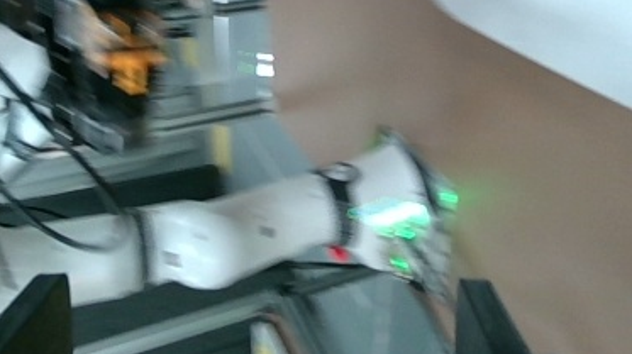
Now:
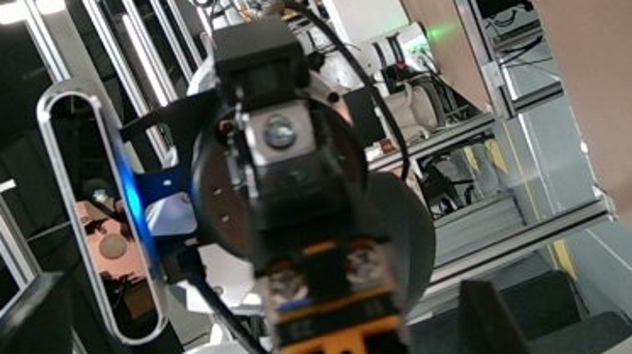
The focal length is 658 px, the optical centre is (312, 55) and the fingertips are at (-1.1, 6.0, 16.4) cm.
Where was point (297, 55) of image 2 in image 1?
out of view
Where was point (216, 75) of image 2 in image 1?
out of view
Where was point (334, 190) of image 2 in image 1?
out of view
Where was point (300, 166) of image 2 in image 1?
out of view
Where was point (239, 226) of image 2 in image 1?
[31, 10]
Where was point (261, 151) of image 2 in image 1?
out of view
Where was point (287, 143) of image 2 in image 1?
out of view
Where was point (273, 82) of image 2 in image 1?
out of view
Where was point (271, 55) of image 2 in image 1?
out of view
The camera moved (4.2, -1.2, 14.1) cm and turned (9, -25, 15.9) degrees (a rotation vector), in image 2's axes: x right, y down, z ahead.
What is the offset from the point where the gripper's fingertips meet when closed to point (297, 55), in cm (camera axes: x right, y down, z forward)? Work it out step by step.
In image 1: out of view, so can't triangulate
Depth ~ 19.5 cm
Right of the camera = (x - centre x) * depth / focal length = (297 - 312) * 19.5 / 658 = -0.4 cm
Down from the camera = (y - centre y) * depth / focal length = (55 - 55) * 19.5 / 658 = 0.0 cm
Offset = (right, down, depth) - fingertips = (-0.4, 0.0, 19.5) - (-1.1, 6.0, 16.4) = (0.7, -6.0, 3.1) cm
Would closing now pinch that exact spot? no
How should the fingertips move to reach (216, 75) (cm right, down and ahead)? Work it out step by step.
In image 1: out of view, so can't triangulate
Depth ~ 19.1 cm
Right of the camera = (x - centre x) * depth / focal length = (216 - 312) * 19.1 / 658 = -2.8 cm
Down from the camera = (y - centre y) * depth / focal length = (75 - 55) * 19.1 / 658 = 0.6 cm
Offset = (right, down, depth) - fingertips = (-2.8, 0.6, 19.1) - (-1.1, 6.0, 16.4) = (-1.7, -5.4, 2.7) cm
Would closing now pinch that exact spot? no
